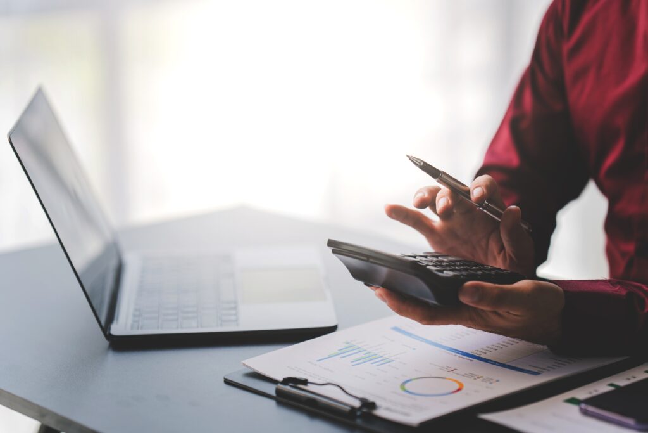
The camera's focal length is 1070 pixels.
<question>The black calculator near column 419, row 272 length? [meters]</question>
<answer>It measures roughly 0.151 meters.</answer>
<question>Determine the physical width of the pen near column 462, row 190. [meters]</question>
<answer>I'd estimate 0.010 meters.</answer>
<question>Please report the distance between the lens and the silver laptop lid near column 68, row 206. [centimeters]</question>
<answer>It's about 101.6 centimeters away.</answer>
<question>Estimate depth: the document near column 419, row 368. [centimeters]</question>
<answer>The document near column 419, row 368 sits about 85.8 centimeters away.</answer>
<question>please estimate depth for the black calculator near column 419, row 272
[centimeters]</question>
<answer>It's 82.1 centimeters away.</answer>
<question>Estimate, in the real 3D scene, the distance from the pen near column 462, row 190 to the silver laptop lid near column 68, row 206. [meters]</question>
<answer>approx 0.373 meters</answer>
